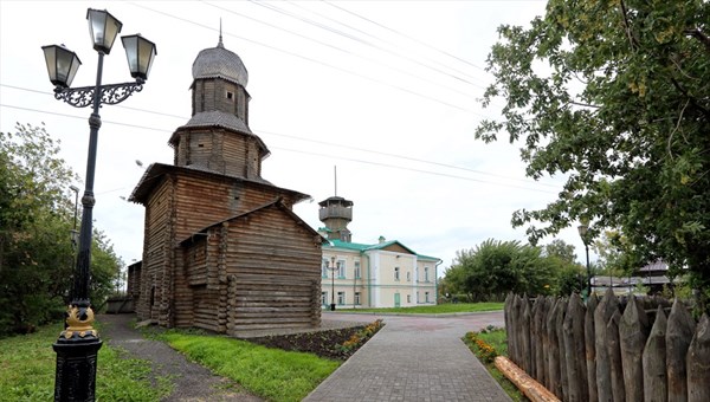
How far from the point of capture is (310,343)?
13062 mm

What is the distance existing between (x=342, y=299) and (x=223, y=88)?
1081 inches

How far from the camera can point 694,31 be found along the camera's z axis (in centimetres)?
467

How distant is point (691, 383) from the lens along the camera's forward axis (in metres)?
3.11

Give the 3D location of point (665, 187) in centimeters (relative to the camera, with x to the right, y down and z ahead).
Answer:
(354, -15, 482)

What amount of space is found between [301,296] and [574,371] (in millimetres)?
14948

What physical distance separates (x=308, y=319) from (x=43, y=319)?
13755 millimetres

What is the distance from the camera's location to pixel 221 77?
24422mm

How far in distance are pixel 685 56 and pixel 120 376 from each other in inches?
421

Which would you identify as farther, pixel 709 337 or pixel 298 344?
pixel 298 344

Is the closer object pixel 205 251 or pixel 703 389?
pixel 703 389

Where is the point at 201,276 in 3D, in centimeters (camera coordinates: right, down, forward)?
(-634, 311, 1750)

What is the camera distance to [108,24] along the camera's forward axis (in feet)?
18.8

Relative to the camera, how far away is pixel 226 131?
77.2 feet

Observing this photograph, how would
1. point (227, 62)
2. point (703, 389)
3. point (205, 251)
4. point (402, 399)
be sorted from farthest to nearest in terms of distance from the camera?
point (227, 62)
point (205, 251)
point (402, 399)
point (703, 389)

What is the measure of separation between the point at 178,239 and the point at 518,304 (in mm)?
16336

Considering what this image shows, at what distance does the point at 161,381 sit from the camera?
7973mm

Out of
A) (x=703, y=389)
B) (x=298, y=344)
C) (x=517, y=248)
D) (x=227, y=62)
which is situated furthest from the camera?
(x=517, y=248)

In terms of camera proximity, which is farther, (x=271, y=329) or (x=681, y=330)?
(x=271, y=329)

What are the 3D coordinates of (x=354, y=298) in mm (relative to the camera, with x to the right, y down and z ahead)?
(-64, 10593, 45906)

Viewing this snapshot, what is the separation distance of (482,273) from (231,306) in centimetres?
3603

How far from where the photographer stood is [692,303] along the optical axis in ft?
21.0

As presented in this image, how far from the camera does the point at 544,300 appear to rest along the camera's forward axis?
6.58 metres
